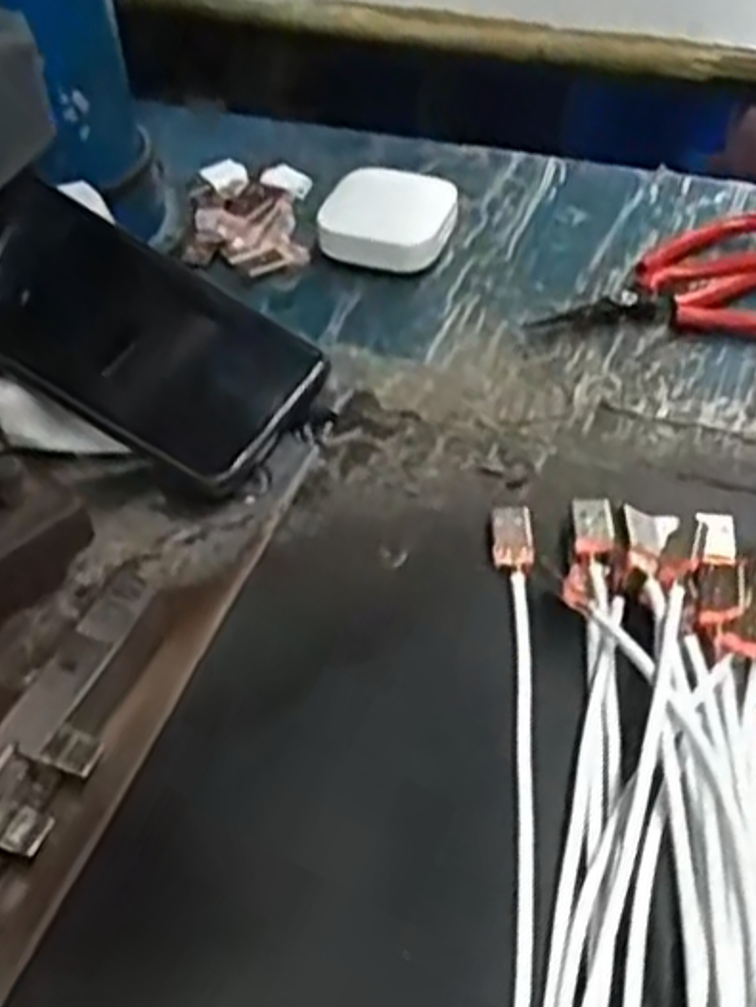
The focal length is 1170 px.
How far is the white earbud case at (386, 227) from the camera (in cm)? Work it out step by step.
Opposite edges: (316, 219), (457, 219)
Real size ≈ 5.5 cm
Size in pixels = 457 - 316 = 141 px
Distance = focal length * real size / size in pixels = 1170 * 5.5 / 141 = 45.6 cm
